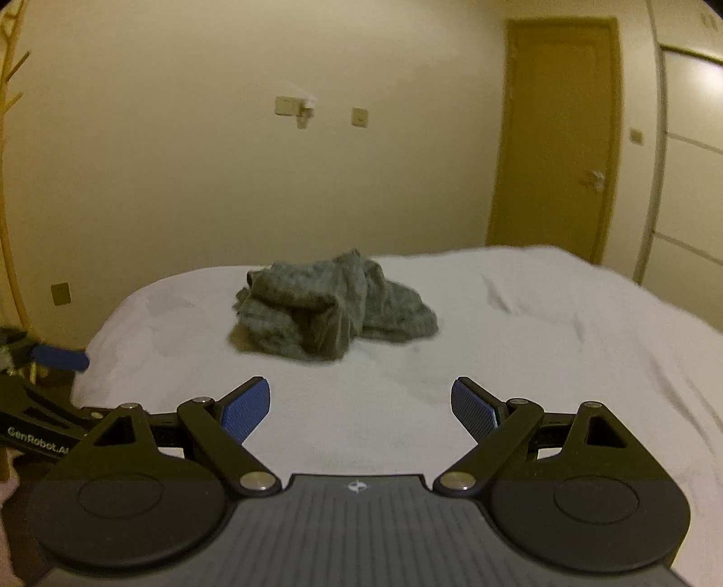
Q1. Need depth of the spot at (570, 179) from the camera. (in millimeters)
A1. approx. 1531 mm

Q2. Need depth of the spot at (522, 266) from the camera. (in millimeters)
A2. approx. 825 mm

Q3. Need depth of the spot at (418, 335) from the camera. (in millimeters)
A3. approx. 503 mm

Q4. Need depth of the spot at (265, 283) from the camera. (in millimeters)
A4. approx. 408 mm

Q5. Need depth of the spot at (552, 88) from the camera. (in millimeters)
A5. approx. 1420 mm

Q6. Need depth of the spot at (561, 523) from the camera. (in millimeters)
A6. approx. 39 mm

